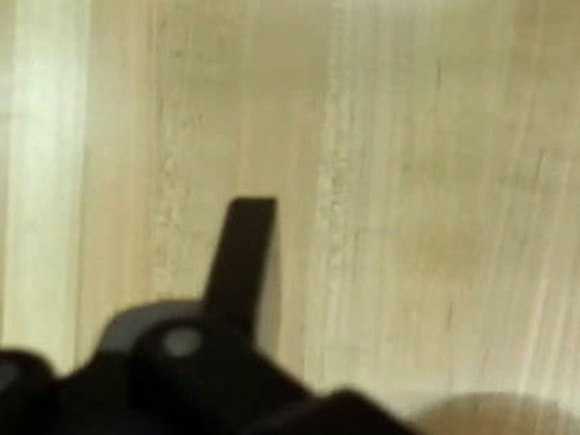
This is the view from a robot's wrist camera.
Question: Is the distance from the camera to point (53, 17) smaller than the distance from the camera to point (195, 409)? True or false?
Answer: False

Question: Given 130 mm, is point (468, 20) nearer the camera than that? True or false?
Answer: False

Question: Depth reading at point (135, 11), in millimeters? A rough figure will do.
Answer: About 326 mm

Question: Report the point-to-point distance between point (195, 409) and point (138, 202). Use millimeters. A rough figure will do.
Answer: About 240 mm

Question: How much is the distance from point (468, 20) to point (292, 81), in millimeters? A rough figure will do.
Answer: About 58 mm

